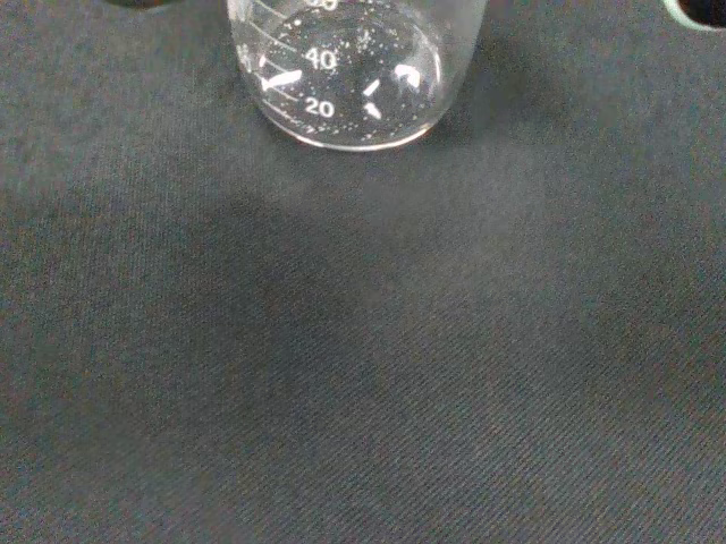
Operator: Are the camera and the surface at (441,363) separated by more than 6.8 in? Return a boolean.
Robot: false
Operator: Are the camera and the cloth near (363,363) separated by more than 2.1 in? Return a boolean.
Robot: true
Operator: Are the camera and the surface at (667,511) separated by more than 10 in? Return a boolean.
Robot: false
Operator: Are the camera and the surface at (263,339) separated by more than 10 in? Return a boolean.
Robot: false
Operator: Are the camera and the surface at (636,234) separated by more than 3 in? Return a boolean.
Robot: true
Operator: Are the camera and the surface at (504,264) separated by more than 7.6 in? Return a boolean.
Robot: false
